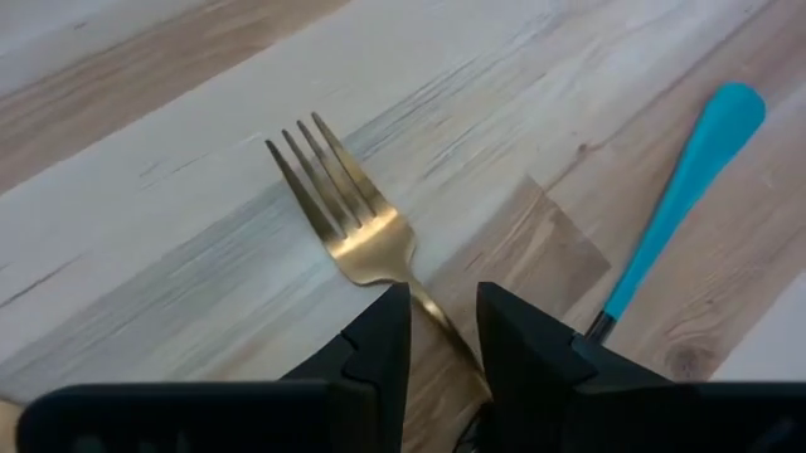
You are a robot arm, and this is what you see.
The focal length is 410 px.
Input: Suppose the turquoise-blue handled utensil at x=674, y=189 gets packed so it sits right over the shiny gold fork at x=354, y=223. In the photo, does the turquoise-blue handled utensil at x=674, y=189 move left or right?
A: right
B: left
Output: B
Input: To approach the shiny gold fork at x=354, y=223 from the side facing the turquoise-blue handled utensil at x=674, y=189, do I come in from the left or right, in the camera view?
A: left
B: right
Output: B
